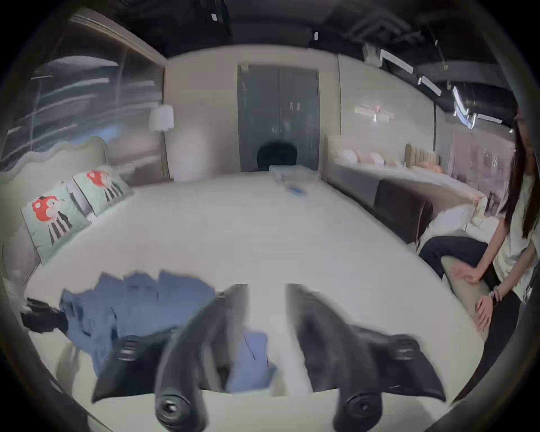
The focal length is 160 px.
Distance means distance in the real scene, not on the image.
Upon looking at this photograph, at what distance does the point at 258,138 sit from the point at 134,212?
7.766 feet

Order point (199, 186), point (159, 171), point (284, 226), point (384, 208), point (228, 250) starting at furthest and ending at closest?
1. point (159, 171)
2. point (384, 208)
3. point (199, 186)
4. point (284, 226)
5. point (228, 250)

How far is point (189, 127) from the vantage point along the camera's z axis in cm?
225.8

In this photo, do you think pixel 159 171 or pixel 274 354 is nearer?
pixel 274 354

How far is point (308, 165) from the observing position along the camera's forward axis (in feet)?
9.334

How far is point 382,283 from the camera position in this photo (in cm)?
27.1

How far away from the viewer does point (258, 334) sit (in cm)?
19.9

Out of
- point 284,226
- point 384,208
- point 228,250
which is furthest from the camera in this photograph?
point 384,208

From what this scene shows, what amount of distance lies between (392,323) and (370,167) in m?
2.346

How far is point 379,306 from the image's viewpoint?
0.737 feet

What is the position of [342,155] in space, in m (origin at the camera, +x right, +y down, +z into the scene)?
(1.233, -1.040, 2.399)

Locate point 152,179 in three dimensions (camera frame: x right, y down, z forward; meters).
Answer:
(-1.807, -0.570, 1.990)

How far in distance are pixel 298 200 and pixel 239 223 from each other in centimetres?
30.0

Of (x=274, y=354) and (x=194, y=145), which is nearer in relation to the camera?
(x=274, y=354)

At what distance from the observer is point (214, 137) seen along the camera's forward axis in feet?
7.873

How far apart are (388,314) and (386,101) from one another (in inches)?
162.07

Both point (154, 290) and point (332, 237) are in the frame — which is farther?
point (332, 237)

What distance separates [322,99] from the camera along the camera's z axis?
2.291m

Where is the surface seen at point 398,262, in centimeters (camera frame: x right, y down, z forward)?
(33.4, 11.9, 31.8)

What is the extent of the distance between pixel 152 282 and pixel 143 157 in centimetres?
236.7

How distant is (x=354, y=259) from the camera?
1.141ft

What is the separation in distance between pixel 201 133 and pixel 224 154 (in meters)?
0.573

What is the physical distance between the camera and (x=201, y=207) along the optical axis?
0.642 m
